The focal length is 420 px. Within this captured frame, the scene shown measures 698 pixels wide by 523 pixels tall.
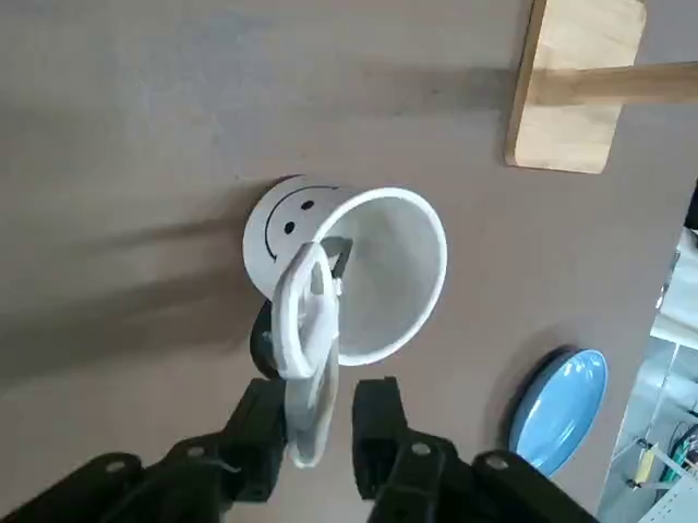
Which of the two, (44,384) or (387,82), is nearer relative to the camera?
(44,384)

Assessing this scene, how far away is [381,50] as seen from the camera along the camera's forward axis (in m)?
0.275

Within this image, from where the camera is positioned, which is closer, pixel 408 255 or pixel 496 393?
pixel 408 255

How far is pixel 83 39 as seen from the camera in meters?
0.191

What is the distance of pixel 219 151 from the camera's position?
239 mm

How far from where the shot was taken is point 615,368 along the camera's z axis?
0.670 meters

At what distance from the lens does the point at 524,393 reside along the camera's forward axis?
0.526 metres

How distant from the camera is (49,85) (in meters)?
0.189

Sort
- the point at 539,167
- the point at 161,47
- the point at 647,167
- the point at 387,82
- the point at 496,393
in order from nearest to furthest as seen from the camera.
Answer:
the point at 161,47, the point at 387,82, the point at 539,167, the point at 496,393, the point at 647,167

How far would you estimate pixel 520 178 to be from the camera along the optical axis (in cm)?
39.5

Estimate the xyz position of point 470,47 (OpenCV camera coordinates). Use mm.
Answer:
(89, -165, 315)

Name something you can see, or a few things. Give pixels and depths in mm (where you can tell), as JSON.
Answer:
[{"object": "white mug", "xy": [397, 278], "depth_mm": 265}, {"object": "scissors", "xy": [311, 408]}]

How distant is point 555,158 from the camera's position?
1.308 ft

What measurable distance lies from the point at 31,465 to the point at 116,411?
4.8cm

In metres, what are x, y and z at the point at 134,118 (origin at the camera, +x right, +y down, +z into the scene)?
(-0.110, -0.075, 0.211)

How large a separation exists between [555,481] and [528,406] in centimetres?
27.1

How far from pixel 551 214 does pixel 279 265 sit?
1.110ft

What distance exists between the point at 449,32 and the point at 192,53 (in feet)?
0.605
